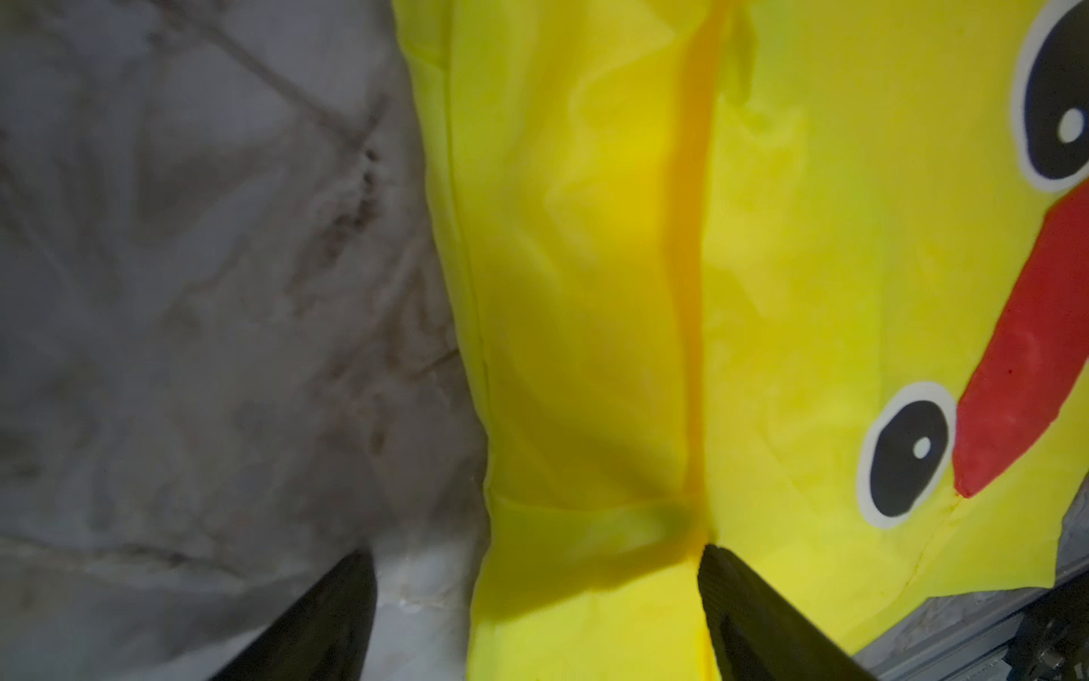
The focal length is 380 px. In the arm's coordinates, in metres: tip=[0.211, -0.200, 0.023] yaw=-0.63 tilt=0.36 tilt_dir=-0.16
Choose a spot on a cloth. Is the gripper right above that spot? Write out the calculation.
Cloth: at (589, 295)
Where the gripper would land: (539, 567)
Gap right in the image ≈ 0.008 m
Gap up in the image ≈ 0.063 m
Image right, in the arm's axes = (cos(yaw), sin(yaw)) = (cos(-0.63), sin(-0.63)) = (0.808, -0.589)
Image up, in the arm's axes = (-sin(yaw), cos(yaw)) = (0.589, 0.808)
Move = gap right × image right + gap up × image up = 0.008 × (0.808, -0.589) + 0.063 × (0.589, 0.808) = (0.044, 0.046) m
Target = tip + move = (0.211, -0.200) + (0.044, 0.046) = (0.255, -0.154) m
Length of the move = √(0.044² + 0.046²) = 0.064 m
Lined up (within 0.02 m)? 0.064 ≥ 0.02, so no
